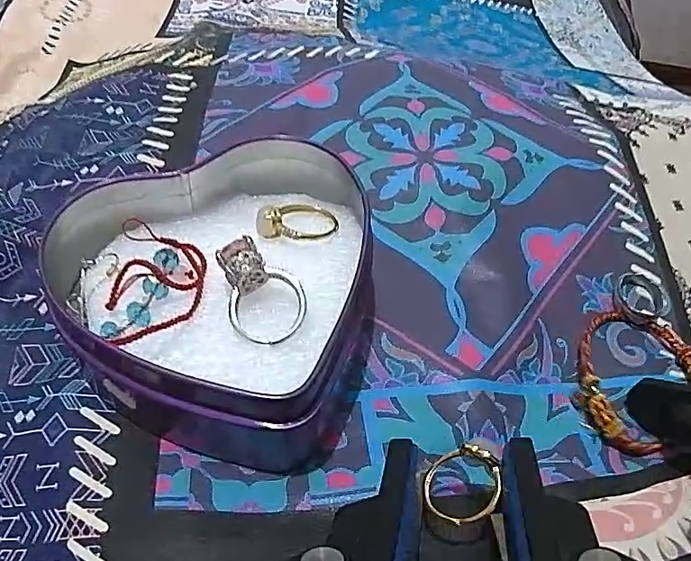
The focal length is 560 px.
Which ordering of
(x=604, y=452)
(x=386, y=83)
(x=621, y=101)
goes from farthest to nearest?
(x=621, y=101) → (x=386, y=83) → (x=604, y=452)

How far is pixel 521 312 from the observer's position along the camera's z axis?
185mm

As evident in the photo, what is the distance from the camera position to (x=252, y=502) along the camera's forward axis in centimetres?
13.1

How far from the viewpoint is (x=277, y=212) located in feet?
0.557

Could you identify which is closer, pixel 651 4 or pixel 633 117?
pixel 633 117

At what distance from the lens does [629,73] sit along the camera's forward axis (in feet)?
1.686

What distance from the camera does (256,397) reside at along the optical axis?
118 millimetres

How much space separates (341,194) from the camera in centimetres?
17.2

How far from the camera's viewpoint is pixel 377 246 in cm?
20.0

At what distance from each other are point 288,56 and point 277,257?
15.6 centimetres

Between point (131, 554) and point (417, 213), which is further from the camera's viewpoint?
point (417, 213)

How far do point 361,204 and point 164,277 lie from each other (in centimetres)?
6.1

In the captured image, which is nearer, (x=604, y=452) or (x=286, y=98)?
(x=604, y=452)

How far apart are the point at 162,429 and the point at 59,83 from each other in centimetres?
37.8

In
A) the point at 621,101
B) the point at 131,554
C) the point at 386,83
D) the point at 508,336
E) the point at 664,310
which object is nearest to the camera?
the point at 131,554

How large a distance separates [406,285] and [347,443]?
64 millimetres

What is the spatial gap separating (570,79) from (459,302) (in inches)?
14.33

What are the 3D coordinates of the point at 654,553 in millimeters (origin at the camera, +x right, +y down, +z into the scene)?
(83, 77, 123)

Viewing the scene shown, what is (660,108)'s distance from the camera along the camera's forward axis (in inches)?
12.30

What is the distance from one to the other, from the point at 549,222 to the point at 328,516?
14.5 centimetres

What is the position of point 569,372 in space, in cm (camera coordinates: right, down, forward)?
(7.5, 3.1, 17.4)

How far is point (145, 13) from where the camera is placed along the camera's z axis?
47.1cm

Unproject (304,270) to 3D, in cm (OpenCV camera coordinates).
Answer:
(-1.2, -0.3, 15.3)
